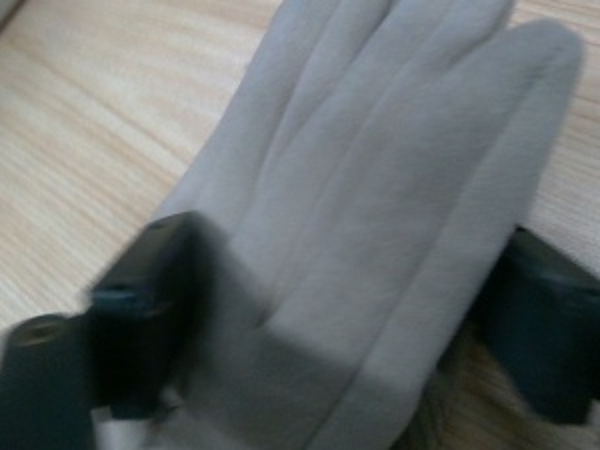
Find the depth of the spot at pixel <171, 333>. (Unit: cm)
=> 7.7 cm, roughly.
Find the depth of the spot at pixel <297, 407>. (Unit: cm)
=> 8.2 cm, roughly.
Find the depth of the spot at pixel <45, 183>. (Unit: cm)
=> 14.9 cm, roughly.
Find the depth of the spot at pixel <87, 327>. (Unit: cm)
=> 6.5 cm, roughly.
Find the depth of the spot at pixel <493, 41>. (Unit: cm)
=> 9.3 cm, roughly.
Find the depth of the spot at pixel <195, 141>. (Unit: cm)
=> 14.1 cm, roughly.
